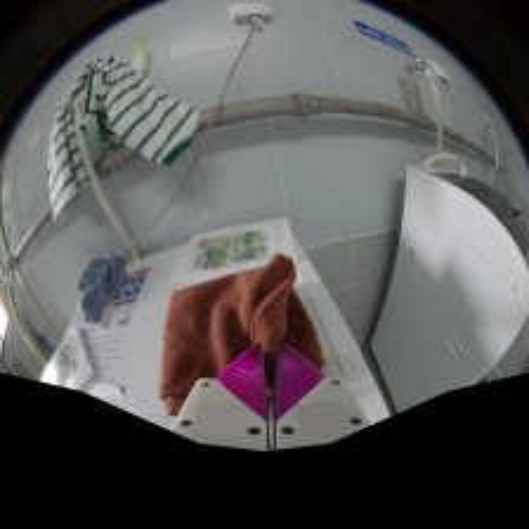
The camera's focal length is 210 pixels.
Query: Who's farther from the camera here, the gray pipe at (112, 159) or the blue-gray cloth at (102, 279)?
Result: the blue-gray cloth
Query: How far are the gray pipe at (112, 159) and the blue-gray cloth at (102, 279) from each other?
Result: 273 millimeters
